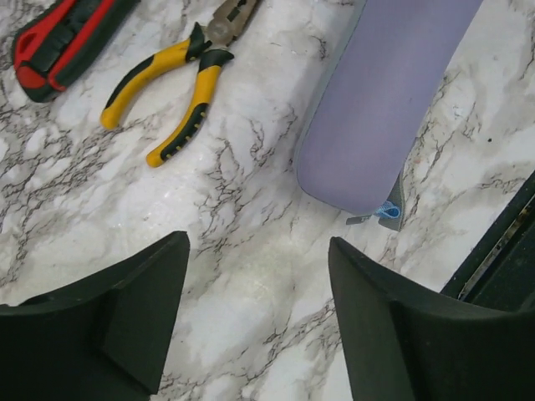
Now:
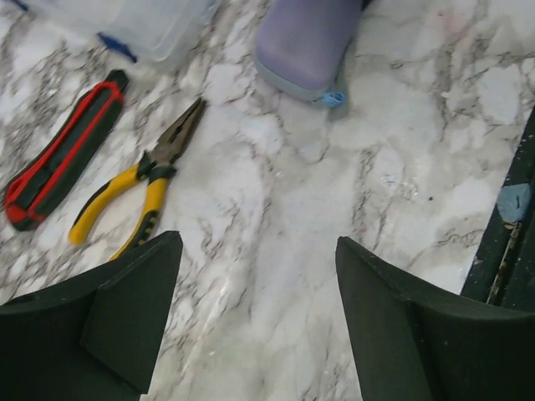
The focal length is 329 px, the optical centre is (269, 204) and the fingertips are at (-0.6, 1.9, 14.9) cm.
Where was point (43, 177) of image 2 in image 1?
[65, 35]
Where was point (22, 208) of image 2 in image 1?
[39, 72]
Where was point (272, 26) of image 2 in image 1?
out of view
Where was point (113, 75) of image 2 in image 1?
out of view
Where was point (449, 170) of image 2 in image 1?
[516, 113]
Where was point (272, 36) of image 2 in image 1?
out of view
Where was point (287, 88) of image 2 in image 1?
out of view
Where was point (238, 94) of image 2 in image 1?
out of view
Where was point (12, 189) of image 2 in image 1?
[23, 43]
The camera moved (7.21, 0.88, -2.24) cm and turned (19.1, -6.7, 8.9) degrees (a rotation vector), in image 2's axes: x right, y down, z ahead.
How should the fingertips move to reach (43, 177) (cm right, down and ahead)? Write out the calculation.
In image 1: (65, 35)
Lens distortion: small
Without the rotation = (65, 35) rotated by (-19.1, 6.7, -8.9) degrees = (117, 188)
Disparity in x = 117 - 43 = 74 px
Pixels from centre = 117 - 269 = -152 px
Depth = (focal length * move right - pixels from centre * move ahead) / disparity = (329 * 7.21 - (-152) * (-2.24)) / 74 = (2372.09 - 340.48) / 74 = 2031.61 / 74 = 27.5 cm
Right of the camera: about -19.2 cm
Down from the camera: about -2.3 cm
Offset = (right, down, depth) - fingertips = (-19.2, -2.3, 27.5) - (-0.6, 1.9, 14.9) = (-18.6, -4.2, 12.6) cm
Between the fingers? no
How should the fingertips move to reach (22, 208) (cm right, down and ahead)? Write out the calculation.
In image 1: (39, 72)
Lens distortion: small
Without the rotation = (39, 72) rotated by (-19.1, 6.7, -8.9) degrees = (95, 222)
Disparity in x = 95 - 22 = 73 px
Pixels from centre = 95 - 269 = -174 px
Depth = (focal length * move right - pixels from centre * move ahead) / disparity = (329 * 7.21 - (-174) * (-2.24)) / 73 = (2372.09 - 389.76) / 73 = 1982.33 / 73 = 27.2 cm
Right of the camera: about -20.8 cm
Down from the camera: about 0.3 cm
Offset = (right, down, depth) - fingertips = (-20.8, 0.3, 27.2) - (-0.6, 1.9, 14.9) = (-20.2, -1.6, 12.3) cm
Between the fingers? no
